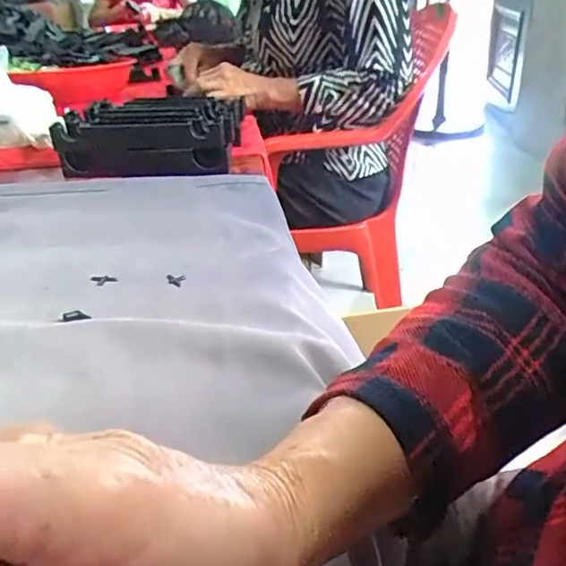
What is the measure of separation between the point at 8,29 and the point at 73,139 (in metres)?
1.276

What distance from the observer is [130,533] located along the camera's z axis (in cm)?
12.6

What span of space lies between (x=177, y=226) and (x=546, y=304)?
339 mm

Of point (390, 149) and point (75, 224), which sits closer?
point (75, 224)

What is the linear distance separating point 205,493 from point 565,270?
0.190m

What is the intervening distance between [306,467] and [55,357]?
0.234m

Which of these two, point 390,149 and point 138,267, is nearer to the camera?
point 138,267

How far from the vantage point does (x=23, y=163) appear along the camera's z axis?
0.728m

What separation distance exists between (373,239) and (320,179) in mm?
210

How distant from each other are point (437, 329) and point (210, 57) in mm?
907

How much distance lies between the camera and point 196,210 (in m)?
0.543

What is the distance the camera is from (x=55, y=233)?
1.708 ft

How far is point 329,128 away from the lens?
915 mm

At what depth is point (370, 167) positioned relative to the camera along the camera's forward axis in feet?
3.318

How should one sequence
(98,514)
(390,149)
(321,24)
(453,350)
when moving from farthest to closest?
(390,149) → (321,24) → (453,350) → (98,514)

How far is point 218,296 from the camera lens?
426 millimetres

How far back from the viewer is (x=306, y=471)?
0.178 m

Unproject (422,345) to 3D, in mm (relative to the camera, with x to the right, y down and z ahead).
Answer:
(59, 26, 240)

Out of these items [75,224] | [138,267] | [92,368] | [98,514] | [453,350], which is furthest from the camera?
[75,224]

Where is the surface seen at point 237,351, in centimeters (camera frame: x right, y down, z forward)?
(-2.8, 4.2, 35.4)

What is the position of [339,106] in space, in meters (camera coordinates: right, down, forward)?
(0.090, -0.278, 0.899)

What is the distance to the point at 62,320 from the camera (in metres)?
0.398
